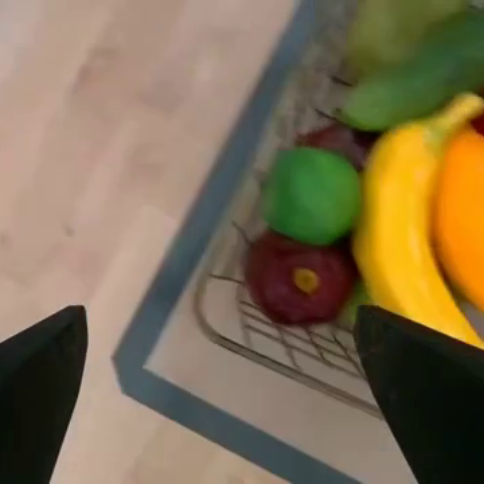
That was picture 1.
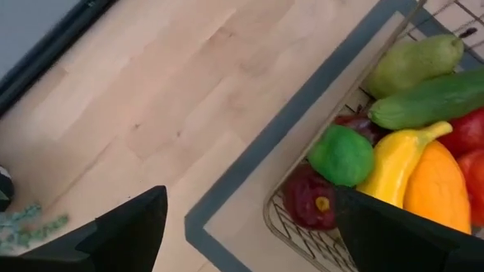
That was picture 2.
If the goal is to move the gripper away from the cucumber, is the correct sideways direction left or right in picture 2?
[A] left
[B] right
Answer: A
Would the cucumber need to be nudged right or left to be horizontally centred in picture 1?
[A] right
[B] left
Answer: B
